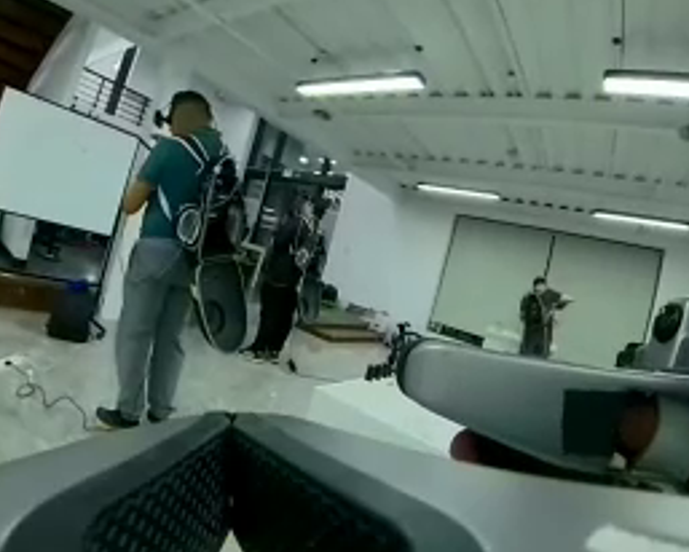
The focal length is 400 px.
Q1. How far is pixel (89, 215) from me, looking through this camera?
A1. Approx. 270.1 cm

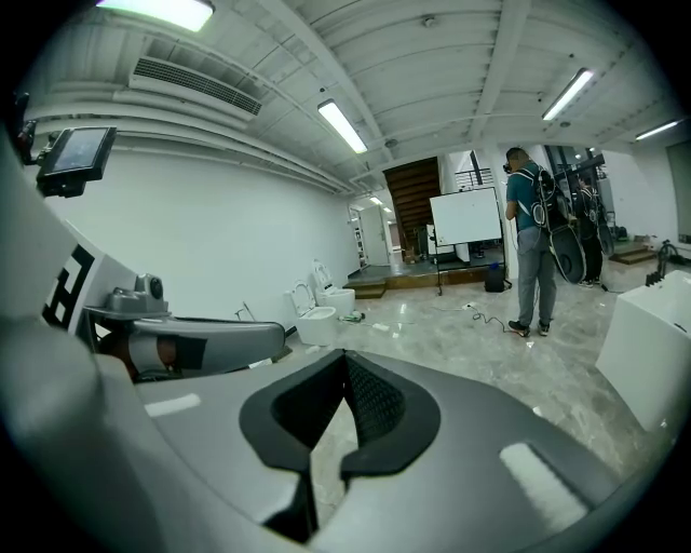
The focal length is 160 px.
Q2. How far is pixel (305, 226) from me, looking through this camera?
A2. Approx. 284.1 cm

